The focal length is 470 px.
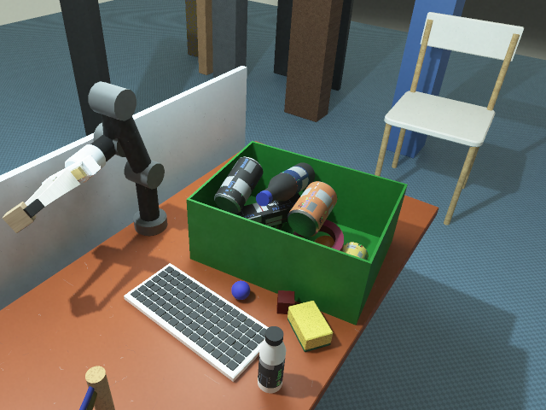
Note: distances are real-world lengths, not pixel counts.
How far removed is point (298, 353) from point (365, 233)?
411 mm

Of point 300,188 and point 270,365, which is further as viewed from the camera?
point 300,188

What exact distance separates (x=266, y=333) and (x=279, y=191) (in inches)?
13.18

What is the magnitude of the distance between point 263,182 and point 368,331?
0.825 meters

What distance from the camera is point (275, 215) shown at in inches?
41.65

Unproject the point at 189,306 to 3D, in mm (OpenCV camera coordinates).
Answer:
(-169, 206, 943)

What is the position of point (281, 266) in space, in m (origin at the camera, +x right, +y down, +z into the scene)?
(0.016, 0.125, 0.957)

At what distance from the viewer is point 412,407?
151.5cm

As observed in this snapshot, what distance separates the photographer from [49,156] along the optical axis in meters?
0.959

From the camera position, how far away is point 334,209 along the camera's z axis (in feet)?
3.919

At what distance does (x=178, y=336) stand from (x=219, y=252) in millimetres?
209

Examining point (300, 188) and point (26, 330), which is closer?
point (26, 330)

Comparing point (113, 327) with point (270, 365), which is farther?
point (113, 327)

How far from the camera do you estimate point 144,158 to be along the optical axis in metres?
1.015

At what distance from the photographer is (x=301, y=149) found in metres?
2.840

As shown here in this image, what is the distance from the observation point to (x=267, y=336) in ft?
2.458

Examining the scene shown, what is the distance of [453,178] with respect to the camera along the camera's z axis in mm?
2674
